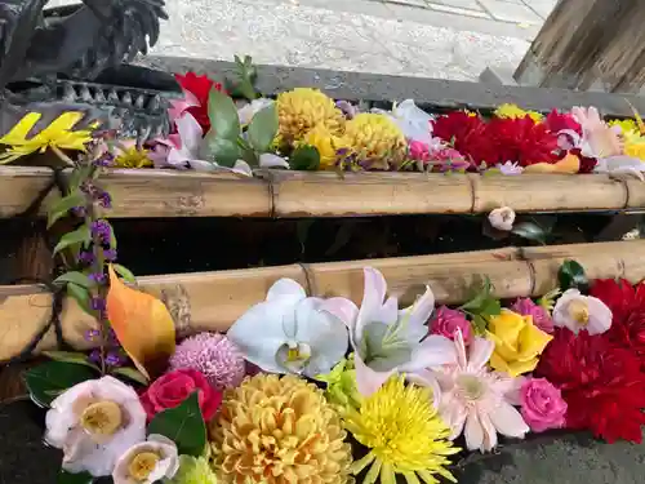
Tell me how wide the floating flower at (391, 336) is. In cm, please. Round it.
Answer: ~10 cm
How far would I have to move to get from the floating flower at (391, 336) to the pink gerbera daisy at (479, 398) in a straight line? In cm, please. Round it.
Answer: ~8 cm
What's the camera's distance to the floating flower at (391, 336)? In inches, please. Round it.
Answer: ~30 in
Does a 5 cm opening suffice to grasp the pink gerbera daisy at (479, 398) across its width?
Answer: No
